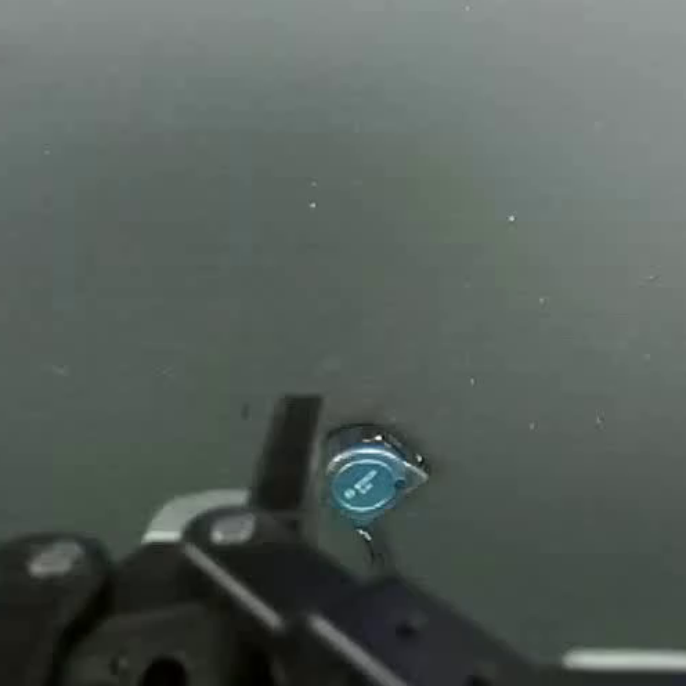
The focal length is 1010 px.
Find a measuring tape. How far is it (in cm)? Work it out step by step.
Pixel: (367, 477)
Endpoints: (343, 518), (392, 431)
Apparent size = √((392 - 343)² + (518 - 431)²) = 100 px
Physical size ≈ 6.6 cm
Depth = focal length · physical size / apparent size = 1010 · 6.6 / 100 = 66.7 cm
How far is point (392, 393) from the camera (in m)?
0.669
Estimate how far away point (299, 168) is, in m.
0.596
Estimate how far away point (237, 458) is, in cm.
67.9
